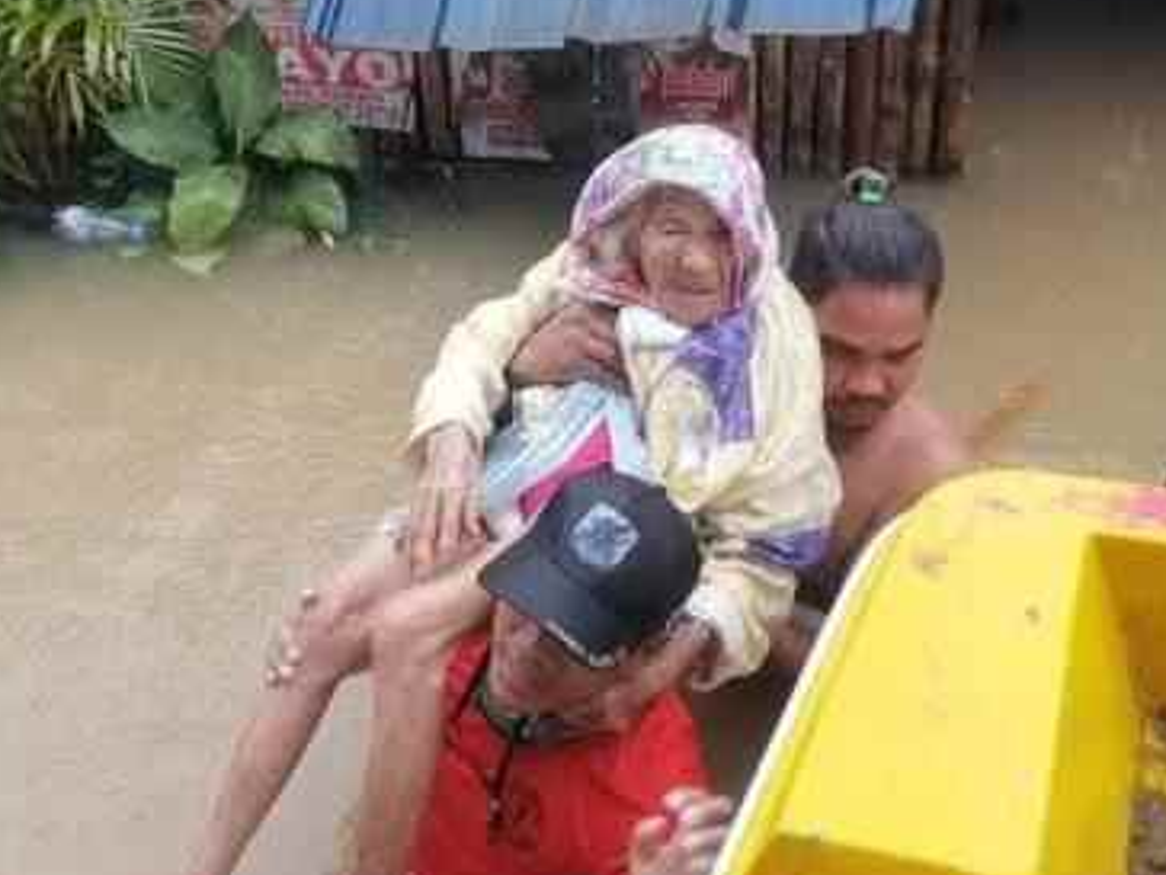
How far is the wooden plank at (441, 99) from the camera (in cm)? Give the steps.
Endpoints: (431, 51), (442, 161)
True span ≈ 38.9 cm
Span in pixels = √((442 − 431)² + (161 − 51)²) = 111 px
Focal length ≈ 1540 px
Depth = focal length × true span ÷ span in pixels = 1540 × 38.9 ÷ 111 = 539.7 cm
